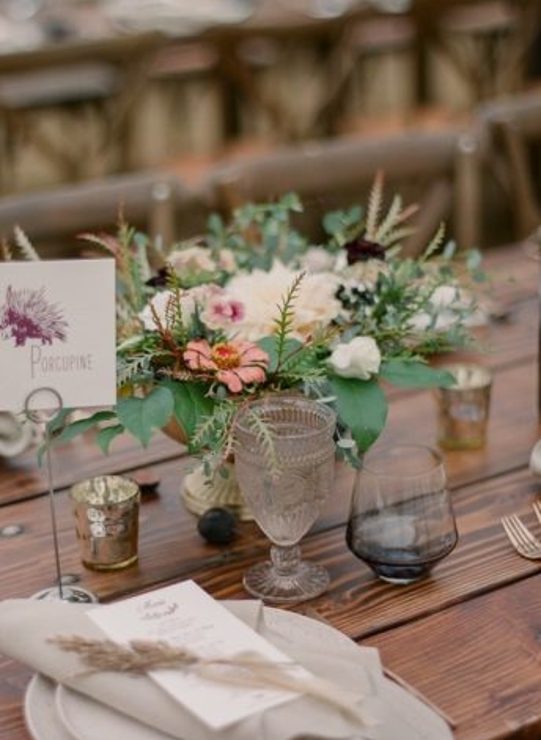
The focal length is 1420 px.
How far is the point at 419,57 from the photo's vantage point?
4.63 meters

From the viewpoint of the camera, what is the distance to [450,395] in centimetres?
161

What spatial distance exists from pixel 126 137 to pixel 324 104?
0.59m

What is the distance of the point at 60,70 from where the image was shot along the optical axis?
4.40m

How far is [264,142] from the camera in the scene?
4246 mm

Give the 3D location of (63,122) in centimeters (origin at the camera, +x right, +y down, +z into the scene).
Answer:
(-62, -75, 426)

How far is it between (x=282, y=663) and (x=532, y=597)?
0.96 ft

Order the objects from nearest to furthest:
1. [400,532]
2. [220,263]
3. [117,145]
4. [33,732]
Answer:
1. [33,732]
2. [400,532]
3. [220,263]
4. [117,145]

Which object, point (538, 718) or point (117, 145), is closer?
point (538, 718)

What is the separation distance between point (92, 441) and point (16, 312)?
1.40 feet

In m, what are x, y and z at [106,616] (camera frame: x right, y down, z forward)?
(-0.14, 0.21, 1.21)

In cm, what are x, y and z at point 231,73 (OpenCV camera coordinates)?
(-11, -84, 400)

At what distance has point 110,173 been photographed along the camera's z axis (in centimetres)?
407

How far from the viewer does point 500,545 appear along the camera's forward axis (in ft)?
4.61

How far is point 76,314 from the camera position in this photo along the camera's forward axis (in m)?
1.30

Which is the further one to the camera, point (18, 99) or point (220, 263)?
point (18, 99)

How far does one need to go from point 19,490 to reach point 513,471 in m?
0.55

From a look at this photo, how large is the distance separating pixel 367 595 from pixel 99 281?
1.25 ft

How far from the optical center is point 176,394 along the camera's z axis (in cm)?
134

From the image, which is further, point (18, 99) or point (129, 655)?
point (18, 99)

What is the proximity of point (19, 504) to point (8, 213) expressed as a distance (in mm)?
641

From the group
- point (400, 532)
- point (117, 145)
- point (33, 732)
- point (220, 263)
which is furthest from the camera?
point (117, 145)

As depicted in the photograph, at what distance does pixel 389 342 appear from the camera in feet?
4.71
